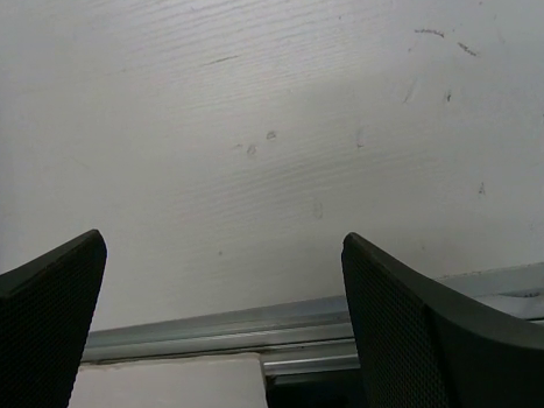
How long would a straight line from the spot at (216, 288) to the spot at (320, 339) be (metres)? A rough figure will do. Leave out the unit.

0.08

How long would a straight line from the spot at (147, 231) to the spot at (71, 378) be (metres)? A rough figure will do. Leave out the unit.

0.18

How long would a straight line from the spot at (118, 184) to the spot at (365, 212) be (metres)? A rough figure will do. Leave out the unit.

0.15

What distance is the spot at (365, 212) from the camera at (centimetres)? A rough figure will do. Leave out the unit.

27

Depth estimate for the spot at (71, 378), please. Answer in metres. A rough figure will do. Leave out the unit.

0.12

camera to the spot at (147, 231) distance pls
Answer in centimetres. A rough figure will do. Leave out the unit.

29

